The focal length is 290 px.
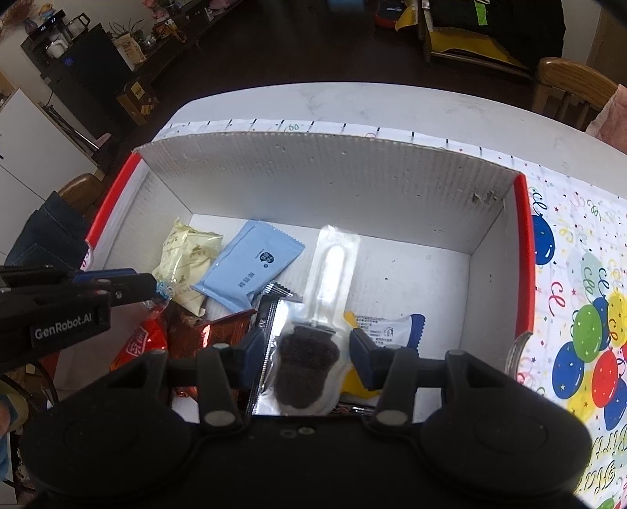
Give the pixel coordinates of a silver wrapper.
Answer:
[270, 313]

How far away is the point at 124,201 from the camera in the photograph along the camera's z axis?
0.200 metres

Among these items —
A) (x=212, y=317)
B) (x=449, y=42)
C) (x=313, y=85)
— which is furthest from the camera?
(x=449, y=42)

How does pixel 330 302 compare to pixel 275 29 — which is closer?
pixel 330 302

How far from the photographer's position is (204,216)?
0.288 metres

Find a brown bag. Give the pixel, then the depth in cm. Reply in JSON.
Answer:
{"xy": [220, 333], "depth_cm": 18.9}

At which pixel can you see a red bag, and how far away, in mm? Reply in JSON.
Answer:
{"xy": [137, 345], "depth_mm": 170}

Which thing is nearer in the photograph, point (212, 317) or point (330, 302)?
point (330, 302)

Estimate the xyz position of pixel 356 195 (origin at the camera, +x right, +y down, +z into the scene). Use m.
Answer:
(0.034, -0.049, 0.198)

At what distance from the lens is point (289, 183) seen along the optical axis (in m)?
0.207

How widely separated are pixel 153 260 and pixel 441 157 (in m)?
0.247

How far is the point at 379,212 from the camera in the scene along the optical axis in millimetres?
206

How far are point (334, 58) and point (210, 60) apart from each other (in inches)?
45.08

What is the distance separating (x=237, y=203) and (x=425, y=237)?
163 millimetres

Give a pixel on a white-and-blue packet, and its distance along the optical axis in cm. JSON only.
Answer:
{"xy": [392, 325], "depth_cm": 19.9}

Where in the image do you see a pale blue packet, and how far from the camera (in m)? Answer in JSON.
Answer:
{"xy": [250, 266], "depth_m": 0.235}

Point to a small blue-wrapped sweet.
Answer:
(164, 289)

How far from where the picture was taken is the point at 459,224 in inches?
7.35

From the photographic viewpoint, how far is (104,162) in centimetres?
161.9

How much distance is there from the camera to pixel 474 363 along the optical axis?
0.255ft

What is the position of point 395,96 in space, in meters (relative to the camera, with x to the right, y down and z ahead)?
(0.110, -0.212, 0.307)

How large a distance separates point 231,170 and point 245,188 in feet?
0.071

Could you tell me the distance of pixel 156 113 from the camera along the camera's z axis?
173.8 centimetres
